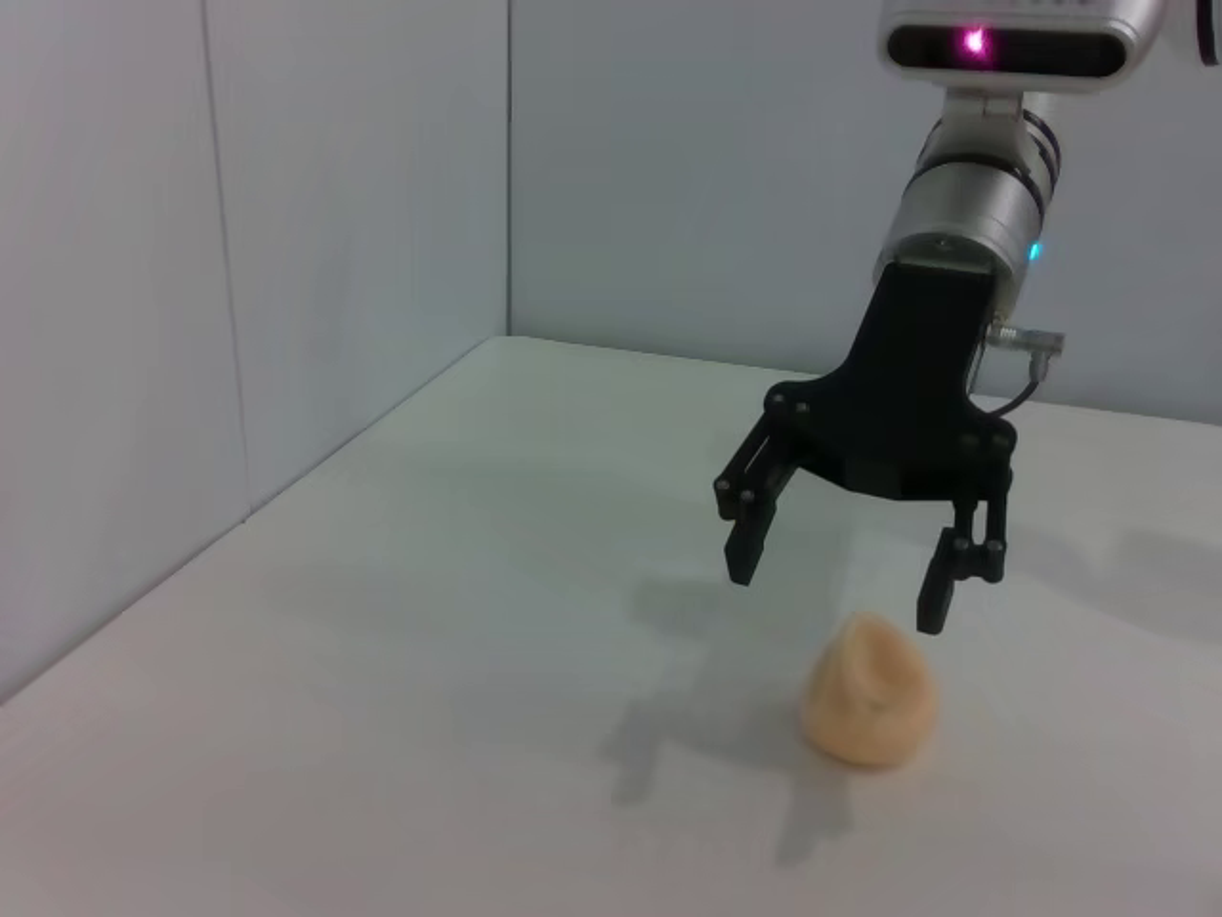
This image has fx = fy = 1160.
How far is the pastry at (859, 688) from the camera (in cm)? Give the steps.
Physical span ≈ 5.4 cm
Edge pixels: (816, 667), (934, 726)
Span in the image = √((934 − 816)² + (726 − 667)²) = 132 px
Distance from the camera = focal length × physical span / span in the image = 1160 × 5.4 / 132 = 47.5 cm
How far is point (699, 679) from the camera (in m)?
0.54
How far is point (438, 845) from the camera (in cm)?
44.0
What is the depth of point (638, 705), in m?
0.52
